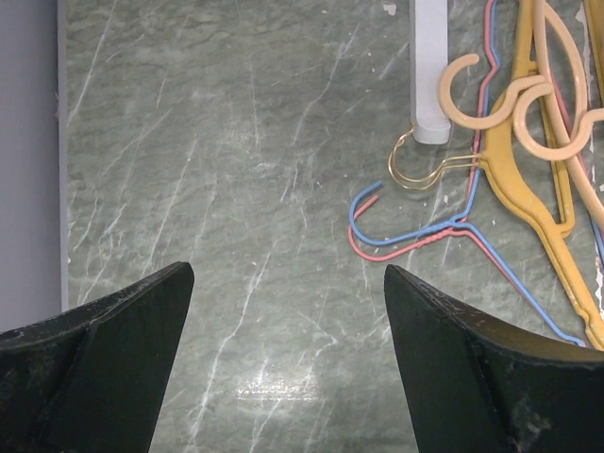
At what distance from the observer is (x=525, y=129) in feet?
0.994

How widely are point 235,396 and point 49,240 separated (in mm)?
241

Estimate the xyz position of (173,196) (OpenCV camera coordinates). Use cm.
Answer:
(-12.4, -3.1, 35.8)

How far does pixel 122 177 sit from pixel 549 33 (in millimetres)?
431

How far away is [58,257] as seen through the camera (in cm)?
36.5

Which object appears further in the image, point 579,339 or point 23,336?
point 579,339

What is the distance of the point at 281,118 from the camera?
0.355 metres

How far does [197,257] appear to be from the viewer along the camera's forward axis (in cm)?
35.5

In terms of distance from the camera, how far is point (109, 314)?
9.3cm

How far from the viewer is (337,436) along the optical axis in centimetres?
34.4

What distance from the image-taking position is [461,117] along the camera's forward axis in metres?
0.317

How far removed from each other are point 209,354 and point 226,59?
0.286 meters

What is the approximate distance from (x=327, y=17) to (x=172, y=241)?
0.263 meters

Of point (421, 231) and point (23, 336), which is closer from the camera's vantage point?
point (23, 336)

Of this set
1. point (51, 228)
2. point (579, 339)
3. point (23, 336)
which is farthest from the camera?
point (51, 228)

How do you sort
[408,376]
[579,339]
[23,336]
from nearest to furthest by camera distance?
[23,336] < [408,376] < [579,339]

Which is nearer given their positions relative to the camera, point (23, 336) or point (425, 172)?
point (23, 336)

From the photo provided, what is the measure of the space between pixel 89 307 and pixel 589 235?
401 millimetres

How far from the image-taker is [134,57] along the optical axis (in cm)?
36.4

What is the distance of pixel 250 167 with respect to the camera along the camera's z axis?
1.165ft

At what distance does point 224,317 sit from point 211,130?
18.0cm

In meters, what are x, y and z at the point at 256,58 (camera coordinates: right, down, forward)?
(-0.044, -0.166, 0.358)

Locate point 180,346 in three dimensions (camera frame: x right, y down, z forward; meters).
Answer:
(-0.115, 0.113, 0.353)
